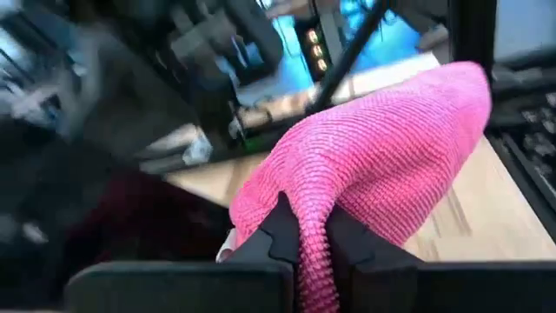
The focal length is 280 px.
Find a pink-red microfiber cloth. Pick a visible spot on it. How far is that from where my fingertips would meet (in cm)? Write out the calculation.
Where the fingertips would meet: pixel (306, 209), depth ≈ 11.0 cm
Pink-red microfiber cloth: pixel (381, 161), depth ≈ 9.9 cm
Forward = object depth - fingertip depth = 9.9 - 11.0 = -1.1 cm
Right of the fingertips ≈ 2.6 cm
Down from the fingertips ≈ -1.9 cm
Total distance = √(forward² + right² + down²) = √((-1.1)² + 2.6² + (-1.9)²) = 3.4 cm
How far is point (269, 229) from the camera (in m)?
0.074
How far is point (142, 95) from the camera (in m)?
0.146
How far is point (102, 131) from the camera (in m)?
0.137
